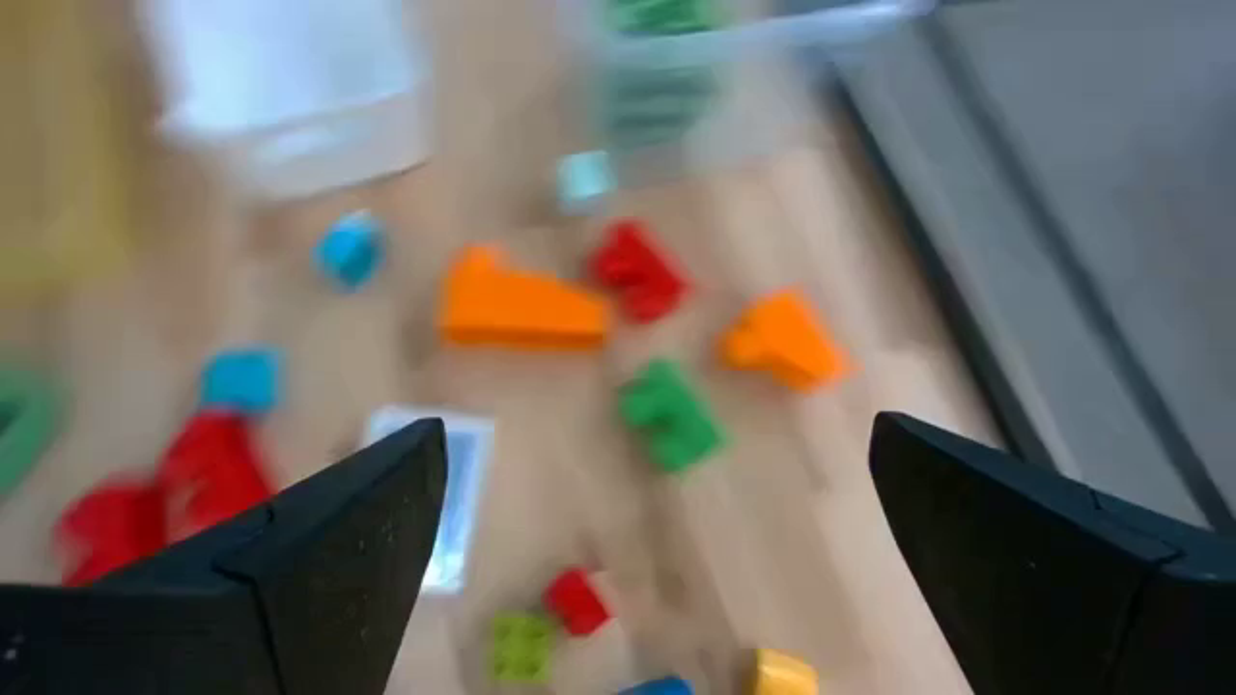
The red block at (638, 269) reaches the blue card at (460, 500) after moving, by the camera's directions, 97 millimetres left, 130 millimetres down and 53 millimetres back.
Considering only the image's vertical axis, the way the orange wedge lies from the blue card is up.
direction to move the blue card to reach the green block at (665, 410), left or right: right
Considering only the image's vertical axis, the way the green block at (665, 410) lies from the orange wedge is down.
